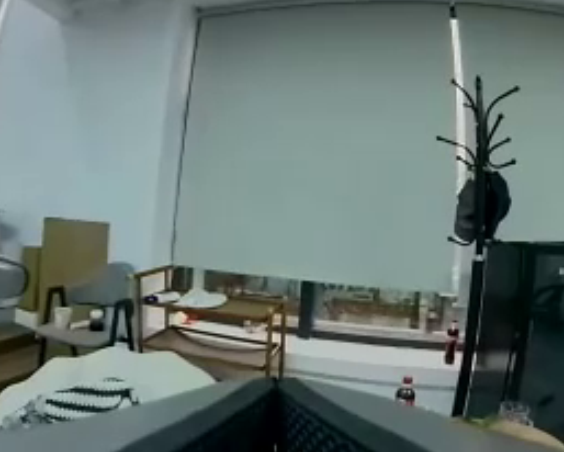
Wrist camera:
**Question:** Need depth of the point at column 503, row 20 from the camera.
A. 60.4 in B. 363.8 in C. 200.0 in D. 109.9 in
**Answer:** A.

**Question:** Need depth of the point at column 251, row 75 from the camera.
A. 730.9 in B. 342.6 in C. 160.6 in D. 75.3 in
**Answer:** D.

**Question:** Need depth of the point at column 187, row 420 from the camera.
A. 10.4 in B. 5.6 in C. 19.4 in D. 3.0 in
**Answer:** D.

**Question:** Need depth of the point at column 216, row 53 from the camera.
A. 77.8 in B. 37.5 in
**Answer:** A.

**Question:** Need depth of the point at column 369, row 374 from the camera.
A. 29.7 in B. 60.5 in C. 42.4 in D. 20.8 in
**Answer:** B.

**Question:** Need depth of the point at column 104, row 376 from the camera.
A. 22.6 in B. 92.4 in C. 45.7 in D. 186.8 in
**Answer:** C.

